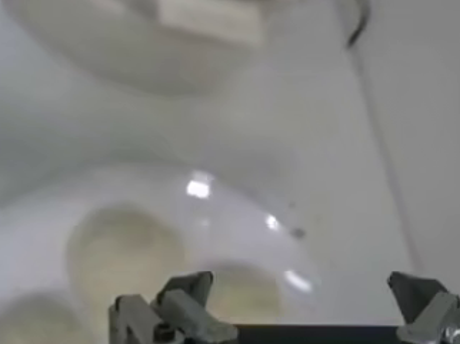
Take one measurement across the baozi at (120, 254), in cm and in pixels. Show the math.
True span ≈ 8.2 cm
Edges: (73, 291), (162, 223)
Span in pixels = √((162 - 73)² + (291 - 223)²) = 112 px
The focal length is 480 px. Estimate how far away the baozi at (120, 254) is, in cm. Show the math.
Depth = focal length · true span / span in pixels = 480 · 8.2 / 112 = 35.1 cm
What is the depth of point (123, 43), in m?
0.386
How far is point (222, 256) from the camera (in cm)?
39.7
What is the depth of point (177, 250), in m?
0.378
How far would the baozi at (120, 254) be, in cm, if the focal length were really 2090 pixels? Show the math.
Depth = focal length · true span / span in pixels = 2090 · 8.2 / 112 = 153.0 cm
